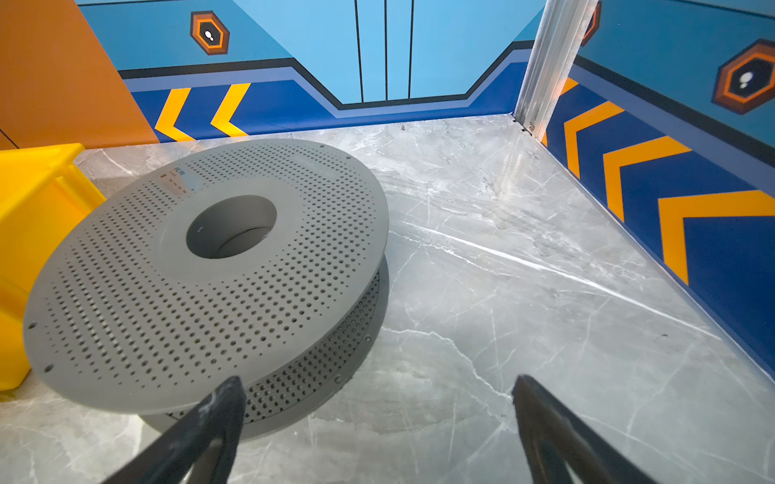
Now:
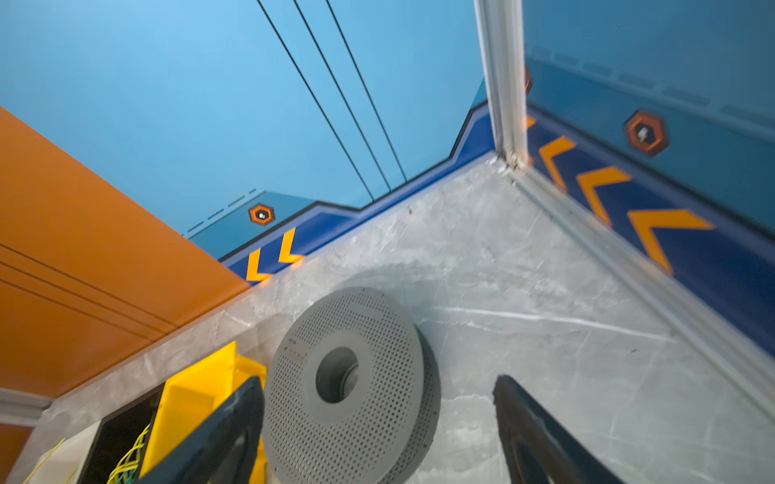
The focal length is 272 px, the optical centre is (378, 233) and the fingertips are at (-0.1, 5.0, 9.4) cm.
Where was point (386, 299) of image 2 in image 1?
[352, 162]
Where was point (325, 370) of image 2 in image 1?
[213, 219]
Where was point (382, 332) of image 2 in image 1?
[332, 193]
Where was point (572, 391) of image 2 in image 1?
[577, 362]
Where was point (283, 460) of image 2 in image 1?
[59, 315]
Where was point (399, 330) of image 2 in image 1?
[360, 196]
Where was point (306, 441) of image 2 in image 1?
[123, 296]
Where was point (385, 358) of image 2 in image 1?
[324, 222]
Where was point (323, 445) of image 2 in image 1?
[152, 310]
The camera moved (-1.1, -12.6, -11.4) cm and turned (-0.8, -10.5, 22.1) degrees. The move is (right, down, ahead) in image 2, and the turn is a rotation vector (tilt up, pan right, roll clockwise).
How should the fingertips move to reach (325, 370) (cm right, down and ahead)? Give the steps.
In image 1: (213, 219)
Lens distortion: small, but non-square pixels can throw off triangulation
Depth ≈ 32.6 cm
Right of the camera ≈ -6.4 cm
Down from the camera ≈ 15.3 cm
From the fingertips = (right, down, depth) − fingertips = (-6.4, 15.3, 32.6) − (-0.1, 5.0, 9.4) = (-6.3, 10.3, 23.2) cm
Between the fingers? no
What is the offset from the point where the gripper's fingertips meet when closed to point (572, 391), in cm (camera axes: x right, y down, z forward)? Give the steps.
In image 1: (577, 362)
Lens distortion: small
Without the rotation = (577, 362) rotated by (0.8, 10.5, -22.1) degrees = (707, 271)
Parallax in x = 707 − 572 = 135 px
Pixels from centre = 707 − 378 = 329 px
Depth = (focal length × move right − pixels from centre × move ahead) ÷ parallax = (272 × (-1.1) − 329 × (-11.4)) ÷ 135 = (-299.2 − (-3750.6)) ÷ 135 = 3451.4 ÷ 135 = 25.6 cm
Right of the camera ≈ 18.3 cm
Down from the camera ≈ 13.9 cm
From the fingertips = (right, down, depth) − fingertips = (18.3, 13.9, 25.6) − (-0.1, 5.0, 9.4) = (18.4, 8.9, 16.2) cm
Between the fingers? no
